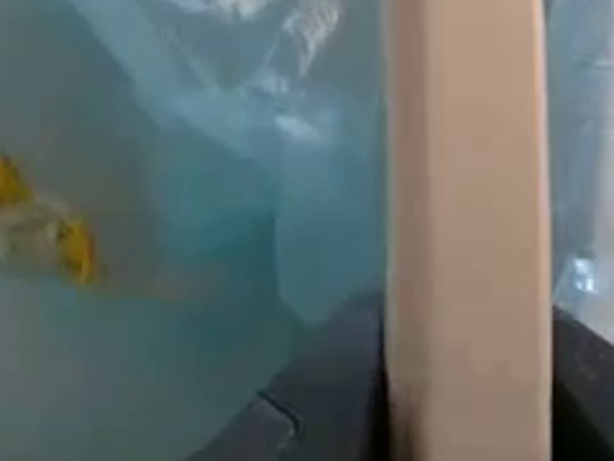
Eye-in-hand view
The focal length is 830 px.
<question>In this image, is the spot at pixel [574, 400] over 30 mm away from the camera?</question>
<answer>yes</answer>
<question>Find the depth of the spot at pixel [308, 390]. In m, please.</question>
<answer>~0.076 m</answer>
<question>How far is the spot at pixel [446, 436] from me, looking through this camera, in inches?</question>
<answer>~2.7 in</answer>
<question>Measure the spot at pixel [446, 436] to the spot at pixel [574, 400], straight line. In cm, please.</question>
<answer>~1.3 cm</answer>
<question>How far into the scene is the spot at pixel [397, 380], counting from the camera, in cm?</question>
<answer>~7.3 cm</answer>
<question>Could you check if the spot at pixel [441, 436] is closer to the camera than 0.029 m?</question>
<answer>no</answer>
